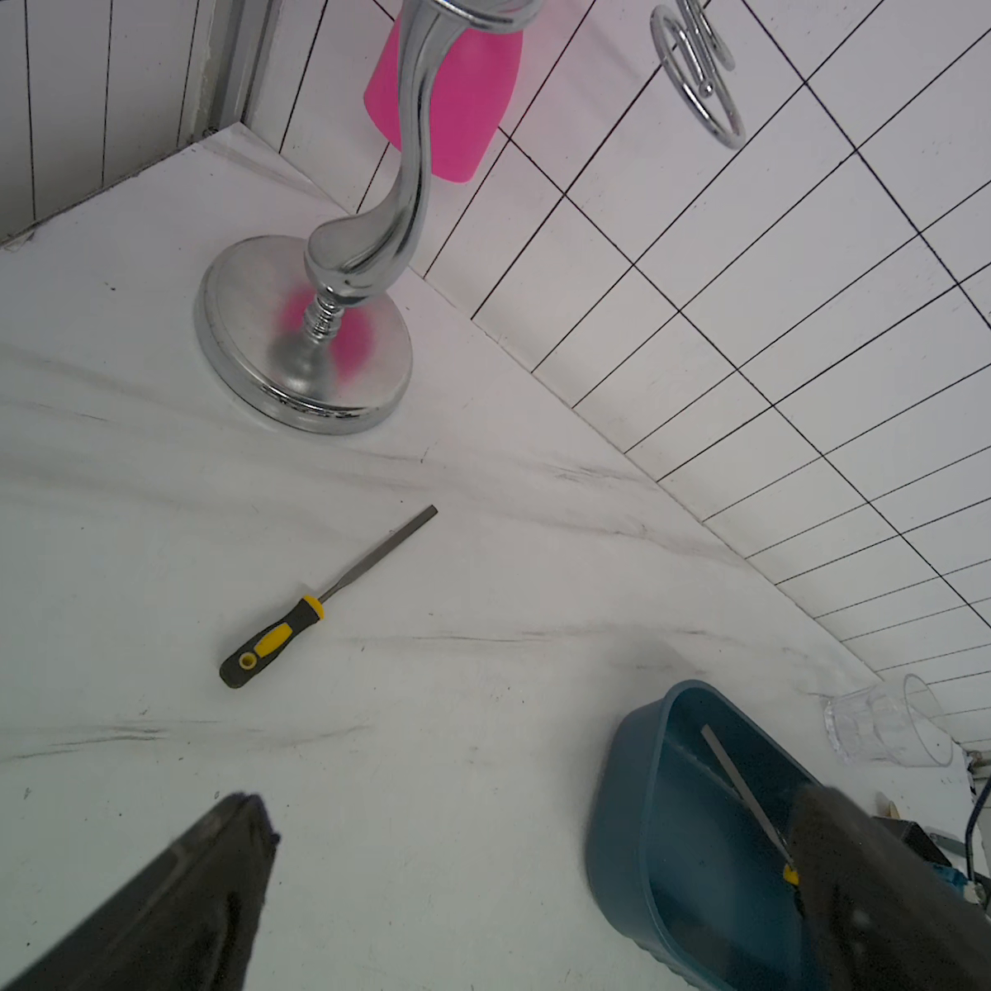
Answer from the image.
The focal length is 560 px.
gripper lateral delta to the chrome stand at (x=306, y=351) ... 137 mm left
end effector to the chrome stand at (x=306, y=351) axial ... 318 mm
